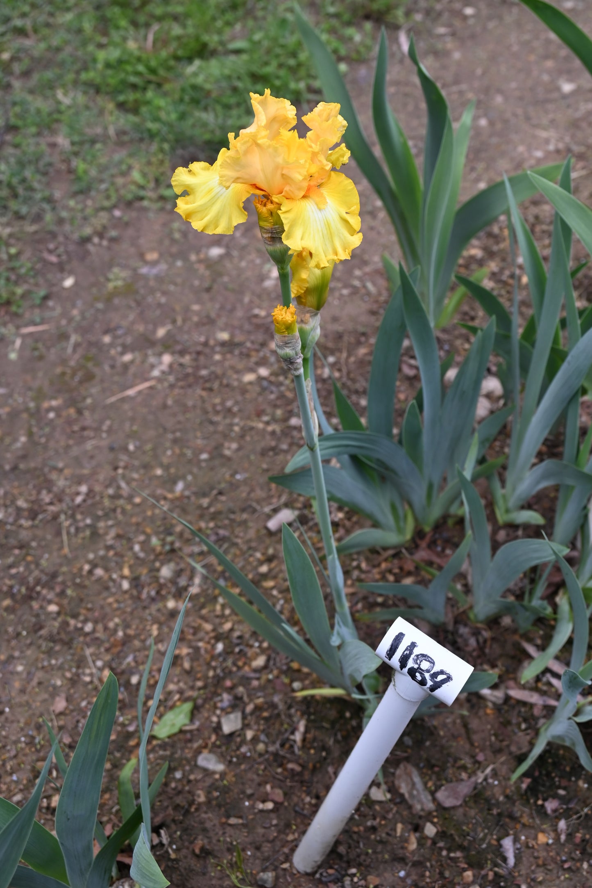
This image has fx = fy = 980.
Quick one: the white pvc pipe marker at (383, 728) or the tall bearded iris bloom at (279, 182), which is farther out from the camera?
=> the white pvc pipe marker
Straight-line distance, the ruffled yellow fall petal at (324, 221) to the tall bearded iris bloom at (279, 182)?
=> approx. 4.5 cm
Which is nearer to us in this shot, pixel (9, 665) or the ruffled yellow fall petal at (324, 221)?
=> the ruffled yellow fall petal at (324, 221)
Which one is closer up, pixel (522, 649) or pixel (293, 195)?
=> pixel (293, 195)
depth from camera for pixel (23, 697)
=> approx. 127.1 cm
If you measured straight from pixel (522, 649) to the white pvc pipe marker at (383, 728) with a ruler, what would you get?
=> approx. 37.8 cm
